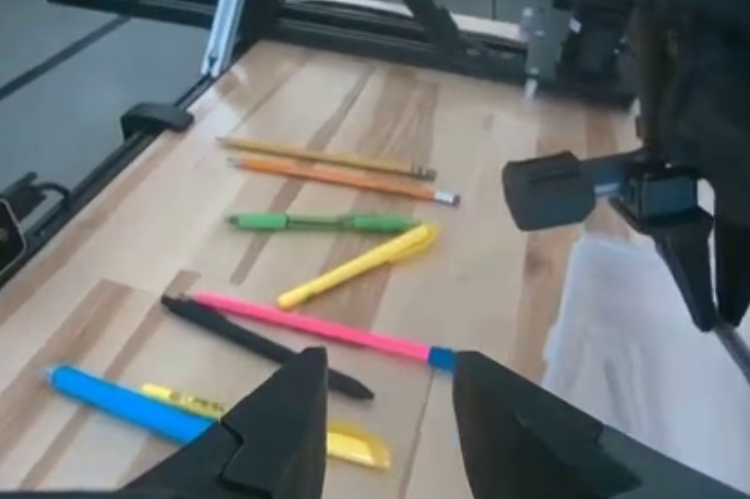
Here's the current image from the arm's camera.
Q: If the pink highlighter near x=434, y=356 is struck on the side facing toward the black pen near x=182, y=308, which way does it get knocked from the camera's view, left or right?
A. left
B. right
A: B. right
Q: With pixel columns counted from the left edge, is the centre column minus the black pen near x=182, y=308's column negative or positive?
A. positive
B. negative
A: A. positive
